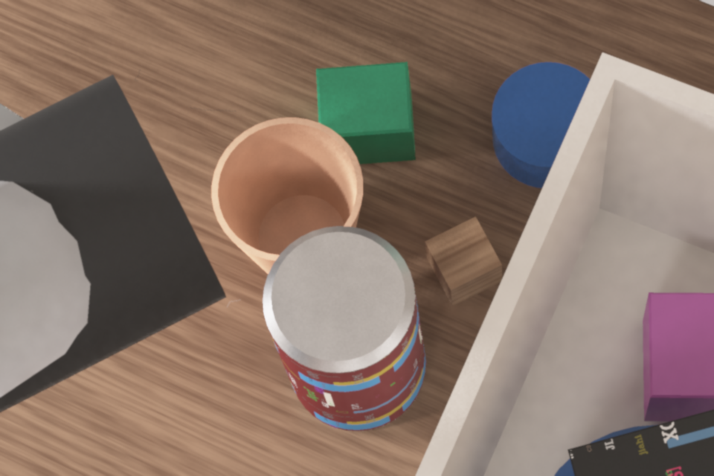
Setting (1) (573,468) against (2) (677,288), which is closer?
(1) (573,468)

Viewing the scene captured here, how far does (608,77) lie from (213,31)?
27.5cm

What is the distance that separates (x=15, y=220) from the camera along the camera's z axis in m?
0.729

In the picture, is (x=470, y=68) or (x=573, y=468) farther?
(x=470, y=68)

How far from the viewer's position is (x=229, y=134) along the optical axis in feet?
3.480

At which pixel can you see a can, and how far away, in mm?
[346, 326], 898 mm

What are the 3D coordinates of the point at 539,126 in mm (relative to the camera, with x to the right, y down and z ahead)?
(88, -54, 1016)

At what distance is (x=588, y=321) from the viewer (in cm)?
101.4

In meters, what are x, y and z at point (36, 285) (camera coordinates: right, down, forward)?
(-0.110, 0.016, 0.722)

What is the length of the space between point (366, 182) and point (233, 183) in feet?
0.274

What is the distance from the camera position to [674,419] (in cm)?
99.0

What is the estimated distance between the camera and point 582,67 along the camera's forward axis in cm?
105.8

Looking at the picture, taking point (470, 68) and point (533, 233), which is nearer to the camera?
point (533, 233)

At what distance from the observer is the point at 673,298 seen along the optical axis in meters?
0.963

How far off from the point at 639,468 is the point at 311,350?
148 millimetres

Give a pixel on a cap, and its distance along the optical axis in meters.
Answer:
[535, 118], 1.018 meters

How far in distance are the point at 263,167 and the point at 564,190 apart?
0.650 ft

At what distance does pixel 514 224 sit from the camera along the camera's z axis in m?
1.035

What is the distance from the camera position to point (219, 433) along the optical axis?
3.324ft
